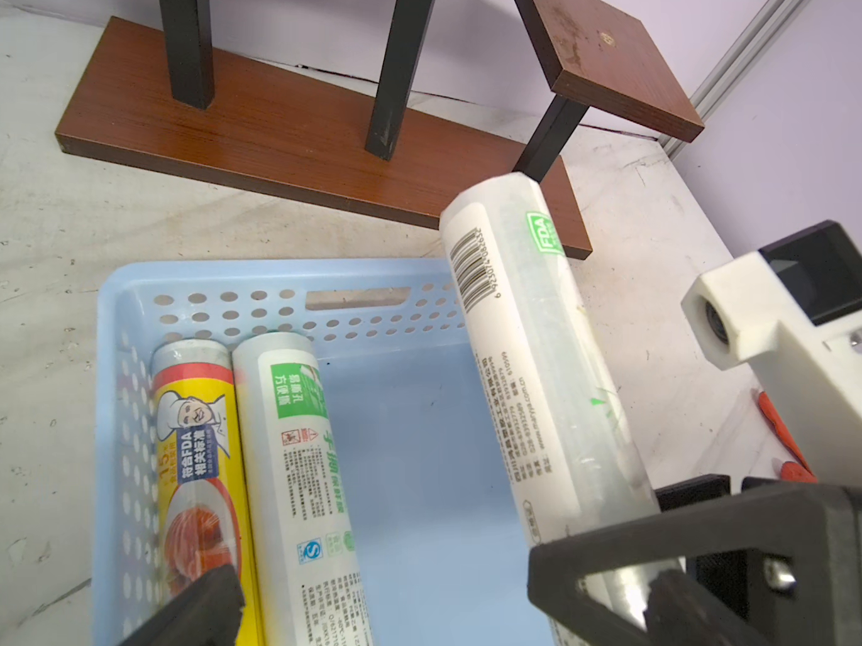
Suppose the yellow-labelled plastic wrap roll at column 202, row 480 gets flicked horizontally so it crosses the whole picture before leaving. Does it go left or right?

right

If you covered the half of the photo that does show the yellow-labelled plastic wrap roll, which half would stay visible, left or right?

right

